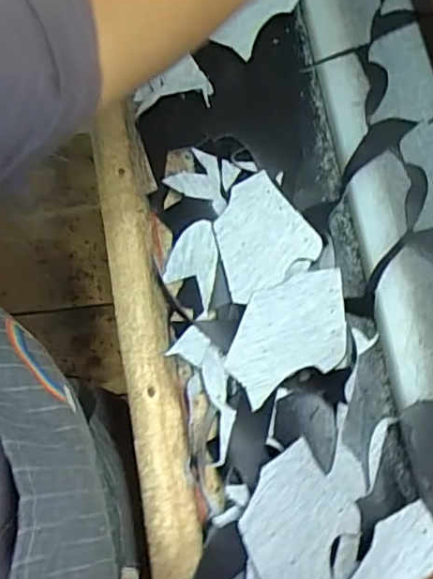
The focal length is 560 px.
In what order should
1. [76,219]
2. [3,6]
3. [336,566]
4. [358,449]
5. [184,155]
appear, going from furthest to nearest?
[76,219]
[184,155]
[358,449]
[336,566]
[3,6]

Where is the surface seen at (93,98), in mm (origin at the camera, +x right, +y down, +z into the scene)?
(-70, -108, 328)

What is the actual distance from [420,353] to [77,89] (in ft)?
1.088

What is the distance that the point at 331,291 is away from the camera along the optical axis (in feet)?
1.660

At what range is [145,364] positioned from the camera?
18.22 inches

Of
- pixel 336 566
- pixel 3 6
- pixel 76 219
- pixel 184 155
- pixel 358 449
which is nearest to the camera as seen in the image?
pixel 3 6

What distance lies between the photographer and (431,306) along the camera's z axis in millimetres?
485

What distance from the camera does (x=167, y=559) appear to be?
41.4 centimetres

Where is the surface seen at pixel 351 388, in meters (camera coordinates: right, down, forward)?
(0.117, 0.085, 0.475)

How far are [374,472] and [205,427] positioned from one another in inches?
5.97

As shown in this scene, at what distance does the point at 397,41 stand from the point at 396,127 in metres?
0.097

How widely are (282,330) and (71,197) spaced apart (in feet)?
3.593

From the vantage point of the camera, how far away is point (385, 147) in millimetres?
527

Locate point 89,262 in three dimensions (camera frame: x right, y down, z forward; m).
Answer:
(-0.317, -0.067, 1.422)

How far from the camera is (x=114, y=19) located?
0.344 meters

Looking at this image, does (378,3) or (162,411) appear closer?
(162,411)

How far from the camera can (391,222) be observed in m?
0.508

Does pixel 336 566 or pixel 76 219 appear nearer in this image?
pixel 336 566

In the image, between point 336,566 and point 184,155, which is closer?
point 336,566

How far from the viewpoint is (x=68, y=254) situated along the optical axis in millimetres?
1435

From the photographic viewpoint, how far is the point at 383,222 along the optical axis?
50.8 cm

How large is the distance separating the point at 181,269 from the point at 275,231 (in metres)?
0.097

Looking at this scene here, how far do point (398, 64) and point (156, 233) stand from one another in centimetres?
28.7
